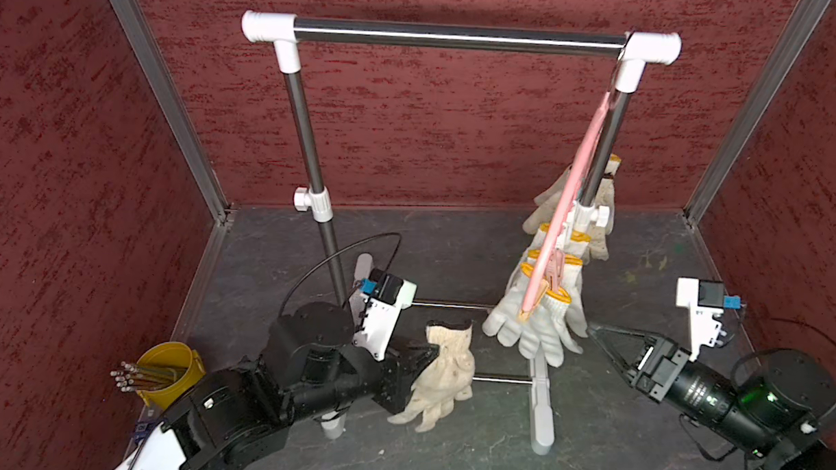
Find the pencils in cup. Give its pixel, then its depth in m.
(129, 377), 0.754 m
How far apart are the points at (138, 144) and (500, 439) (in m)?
0.863
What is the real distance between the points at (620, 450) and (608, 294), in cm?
33.6
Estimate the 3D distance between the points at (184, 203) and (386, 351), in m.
0.797
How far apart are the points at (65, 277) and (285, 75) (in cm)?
50.5
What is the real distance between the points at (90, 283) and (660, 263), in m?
1.123
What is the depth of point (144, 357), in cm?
85.5
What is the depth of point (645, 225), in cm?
121.3
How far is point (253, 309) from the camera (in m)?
1.053
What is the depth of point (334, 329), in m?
0.447
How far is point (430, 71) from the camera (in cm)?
97.0
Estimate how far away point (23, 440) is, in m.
0.677
